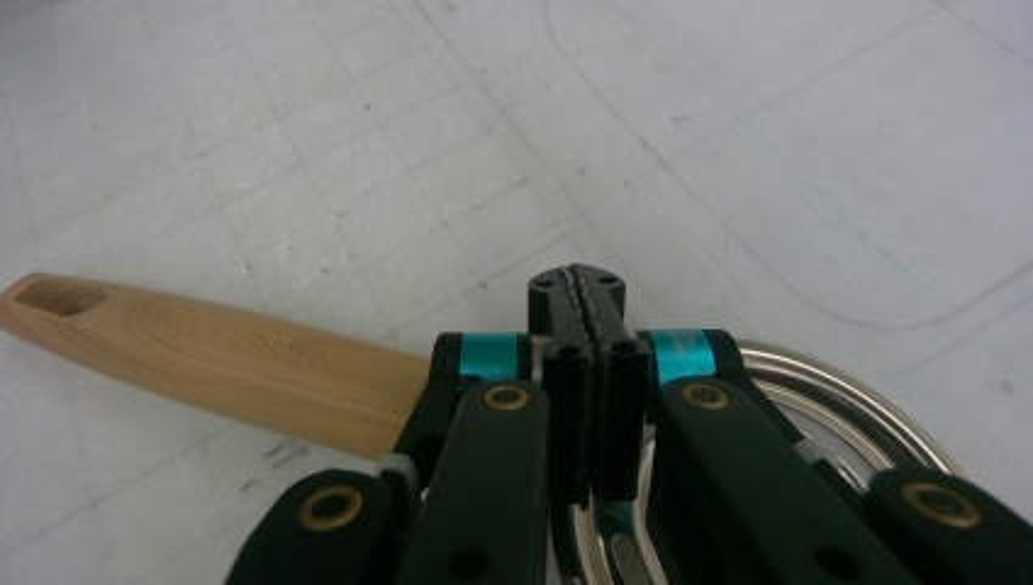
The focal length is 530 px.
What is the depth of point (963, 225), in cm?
12.1
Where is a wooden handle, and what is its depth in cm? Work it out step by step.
Location: (230, 354)
Opposite edges: (195, 405), (221, 306)
Apparent span = sqrt((221 - 195)^2 + (405 - 306)^2) = 102 px
Physical span ≈ 2.3 cm
Distance from the camera = focal length * physical span / apparent span = 530 * 2.3 / 102 = 12.0 cm
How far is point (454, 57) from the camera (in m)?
0.157
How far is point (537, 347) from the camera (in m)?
0.085
